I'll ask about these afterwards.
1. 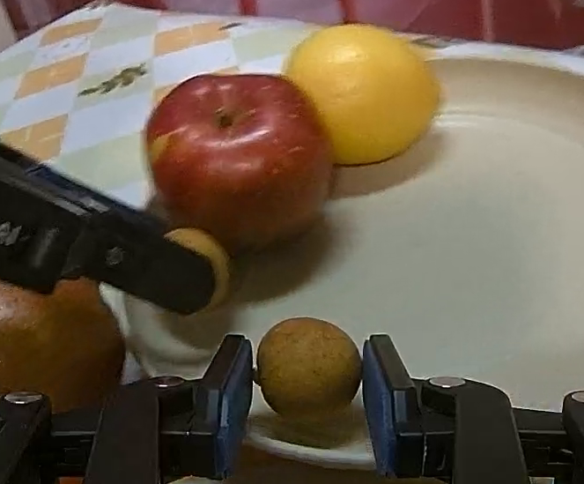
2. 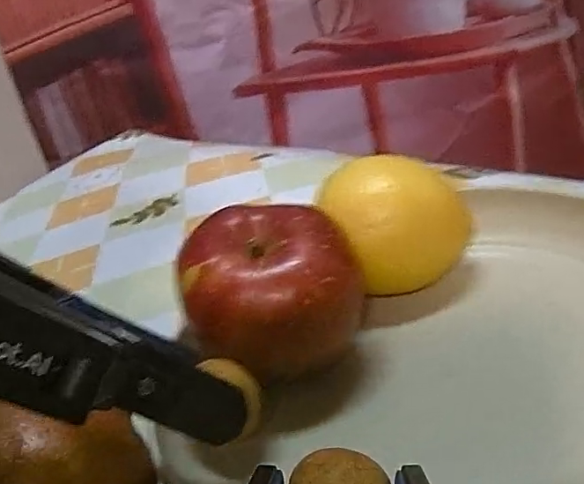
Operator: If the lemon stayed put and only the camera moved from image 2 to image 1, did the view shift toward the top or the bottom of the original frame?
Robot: the bottom
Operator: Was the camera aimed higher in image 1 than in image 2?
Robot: no
